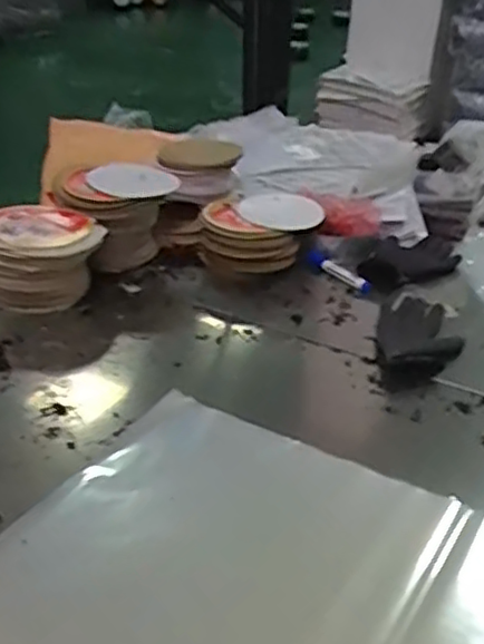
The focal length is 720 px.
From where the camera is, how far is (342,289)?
1.132 metres

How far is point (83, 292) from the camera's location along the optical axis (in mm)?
1029

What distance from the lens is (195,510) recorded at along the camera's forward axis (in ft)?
2.221

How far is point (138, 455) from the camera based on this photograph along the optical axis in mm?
755

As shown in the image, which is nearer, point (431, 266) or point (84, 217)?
point (84, 217)

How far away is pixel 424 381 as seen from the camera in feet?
2.998

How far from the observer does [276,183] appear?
1.493 meters

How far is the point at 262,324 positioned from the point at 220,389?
5.96 inches

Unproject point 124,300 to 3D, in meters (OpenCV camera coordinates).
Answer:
(-0.169, -0.030, 1.067)

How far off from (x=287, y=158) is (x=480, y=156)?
15.88 inches

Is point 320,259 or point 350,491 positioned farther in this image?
point 320,259

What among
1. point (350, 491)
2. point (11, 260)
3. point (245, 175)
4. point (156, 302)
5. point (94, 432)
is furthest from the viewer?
point (245, 175)

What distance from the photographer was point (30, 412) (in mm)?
816

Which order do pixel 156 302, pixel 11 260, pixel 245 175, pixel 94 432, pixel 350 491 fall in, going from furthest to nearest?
pixel 245 175
pixel 156 302
pixel 11 260
pixel 94 432
pixel 350 491

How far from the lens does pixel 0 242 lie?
973 millimetres

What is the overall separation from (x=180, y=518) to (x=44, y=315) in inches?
16.81

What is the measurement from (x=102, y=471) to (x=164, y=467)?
0.209ft

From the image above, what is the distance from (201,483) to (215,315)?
0.372 m

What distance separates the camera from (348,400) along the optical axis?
35.03 inches

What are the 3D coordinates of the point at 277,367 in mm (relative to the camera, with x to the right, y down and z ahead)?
(45, 58, 931)

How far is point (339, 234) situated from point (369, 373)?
344 millimetres

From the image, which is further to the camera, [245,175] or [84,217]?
[245,175]

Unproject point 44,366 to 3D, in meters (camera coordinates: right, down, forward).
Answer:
(-0.245, 0.056, 0.908)
